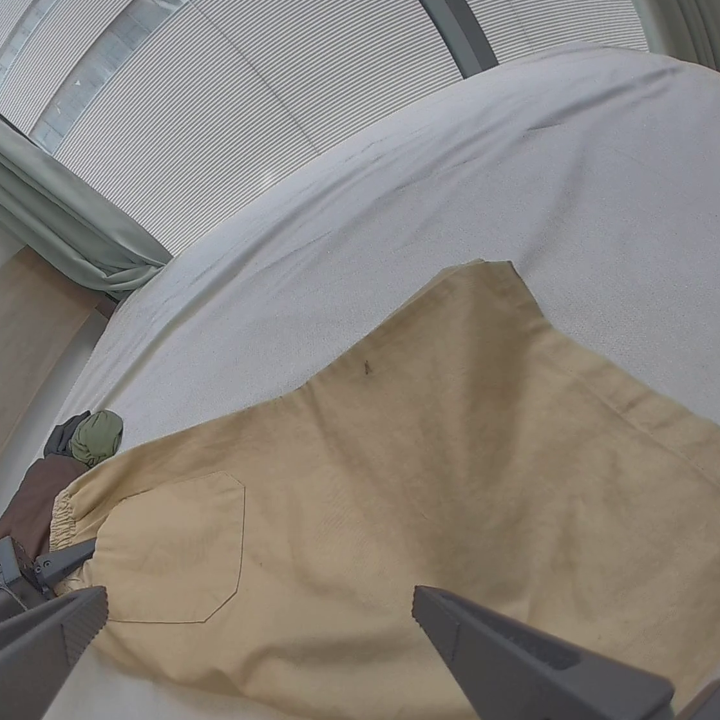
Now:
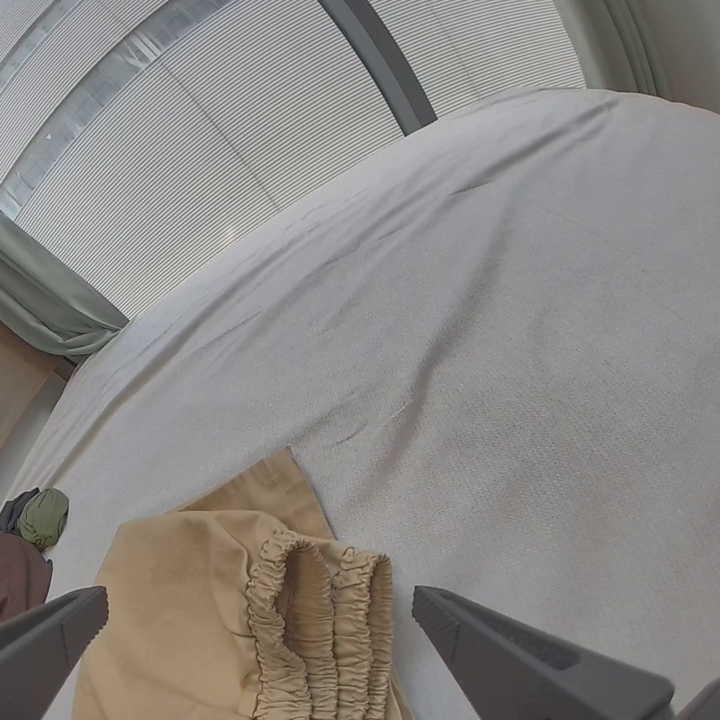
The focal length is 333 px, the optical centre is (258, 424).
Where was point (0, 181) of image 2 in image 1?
[34, 119]
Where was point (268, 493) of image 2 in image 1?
[366, 383]
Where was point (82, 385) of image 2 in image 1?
[127, 317]
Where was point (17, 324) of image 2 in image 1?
[59, 260]
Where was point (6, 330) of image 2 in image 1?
[48, 266]
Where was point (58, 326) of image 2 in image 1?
[101, 261]
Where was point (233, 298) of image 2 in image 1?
[295, 223]
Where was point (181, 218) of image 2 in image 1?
[229, 152]
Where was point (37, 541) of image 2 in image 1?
[90, 460]
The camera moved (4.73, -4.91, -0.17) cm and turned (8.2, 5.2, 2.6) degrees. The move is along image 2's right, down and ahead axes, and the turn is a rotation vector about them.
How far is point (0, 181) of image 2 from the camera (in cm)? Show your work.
In image 1: (34, 119)
Lens distortion: too large to triangulate
Depth ≈ 89.6 cm
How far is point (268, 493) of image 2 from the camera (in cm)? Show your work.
In image 1: (366, 383)
Lens distortion: small
Corrected for the turn = (366, 383) rotated by (-8.2, -5.2, -2.6) degrees = (332, 427)
Shift in y = 427 − 493 = -66 px
Pixels from centre = 427 − 424 = 3 px
Depth = (focal length × move down − pixels from centre × move ahead) ÷ shift = (333 × (-4.91) − 3 × (-0.17)) ÷ (-66) = (-1635.03 − (-0.51)) ÷ (-66) = -1634.52 ÷ (-66) = 24.8 cm
